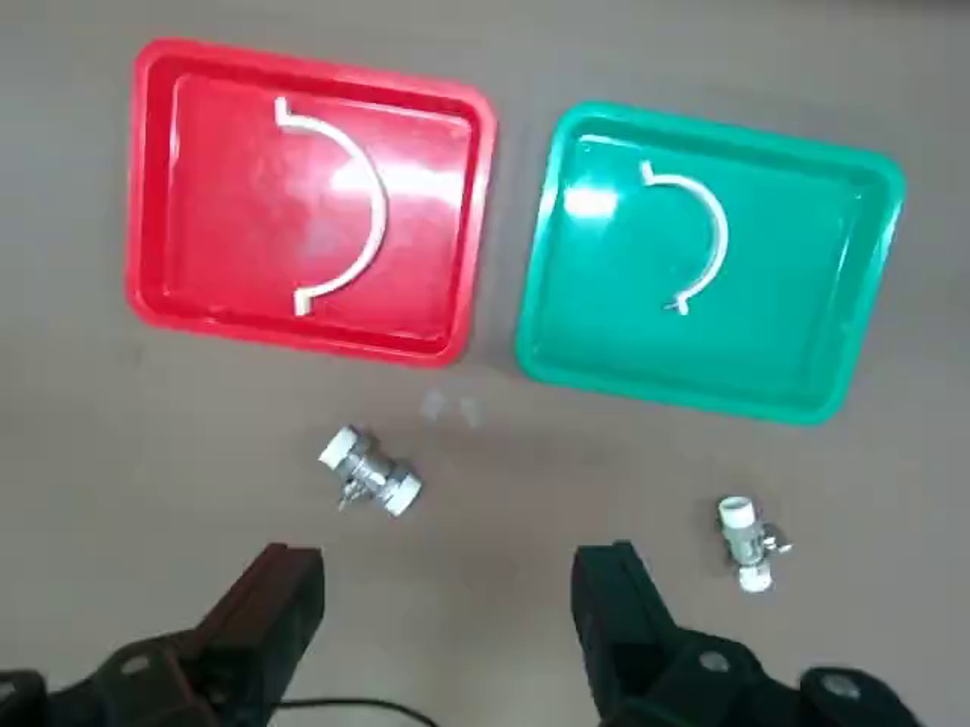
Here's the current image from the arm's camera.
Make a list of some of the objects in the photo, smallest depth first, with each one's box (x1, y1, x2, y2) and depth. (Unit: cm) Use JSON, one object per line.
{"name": "red plastic tray", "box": [126, 39, 497, 367], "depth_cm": 57.2}
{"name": "white curved handle", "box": [641, 161, 729, 315], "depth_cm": 57.3}
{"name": "metal valve fitting", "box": [320, 426, 423, 516], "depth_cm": 57.4}
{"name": "green plastic tray", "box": [517, 103, 905, 424], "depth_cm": 57.7}
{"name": "metal valve fitting", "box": [718, 495, 793, 594], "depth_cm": 60.8}

